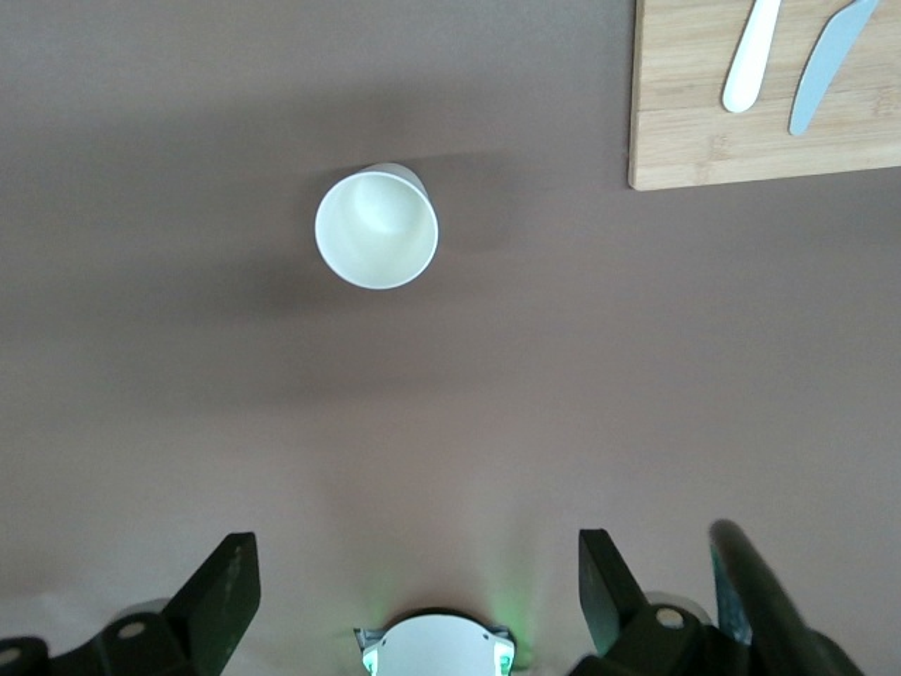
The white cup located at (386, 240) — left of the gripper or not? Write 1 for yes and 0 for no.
1
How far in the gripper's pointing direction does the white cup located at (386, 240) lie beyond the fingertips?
Roughly 8.7 inches.
